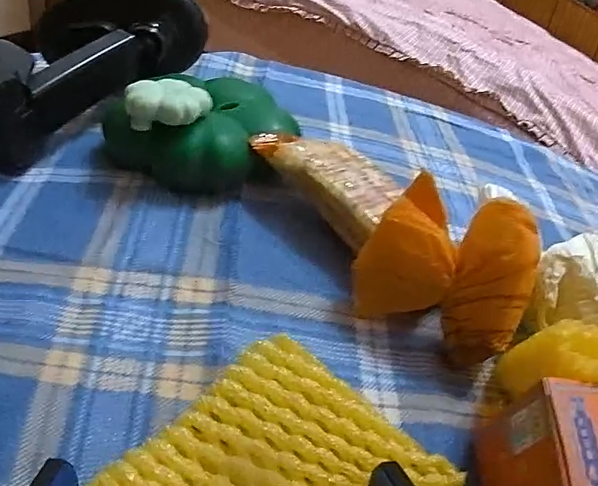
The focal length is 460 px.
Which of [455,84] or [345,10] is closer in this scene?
[455,84]

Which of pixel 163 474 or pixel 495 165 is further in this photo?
pixel 495 165

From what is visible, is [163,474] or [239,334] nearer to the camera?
[163,474]

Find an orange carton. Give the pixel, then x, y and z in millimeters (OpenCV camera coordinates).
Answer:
[578, 464], at (76, 52, 95)

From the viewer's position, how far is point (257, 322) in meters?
0.16

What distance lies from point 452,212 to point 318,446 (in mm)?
171

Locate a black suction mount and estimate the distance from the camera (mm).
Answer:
[65,72], 194 mm

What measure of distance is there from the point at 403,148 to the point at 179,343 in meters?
0.20

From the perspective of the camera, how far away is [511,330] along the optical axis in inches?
5.99

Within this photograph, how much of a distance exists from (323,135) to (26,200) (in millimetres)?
169

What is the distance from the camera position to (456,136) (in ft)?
1.08

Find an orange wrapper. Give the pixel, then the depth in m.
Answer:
[450,276], 0.153 m

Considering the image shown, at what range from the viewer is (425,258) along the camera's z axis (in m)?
0.15

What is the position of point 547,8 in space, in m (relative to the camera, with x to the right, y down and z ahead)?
(1.726, -1.679, 2.544)

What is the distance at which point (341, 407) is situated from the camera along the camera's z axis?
12.4 cm

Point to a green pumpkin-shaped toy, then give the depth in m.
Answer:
[208, 140], 0.194 m

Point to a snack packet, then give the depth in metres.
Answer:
(337, 178), 0.191 metres

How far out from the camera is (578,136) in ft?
2.36

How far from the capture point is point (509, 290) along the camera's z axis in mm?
147

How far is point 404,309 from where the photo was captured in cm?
16.5

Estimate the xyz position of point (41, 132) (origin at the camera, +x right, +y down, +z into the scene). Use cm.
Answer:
(-11.9, -5.9, 19.4)

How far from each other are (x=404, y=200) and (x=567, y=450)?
0.321 feet
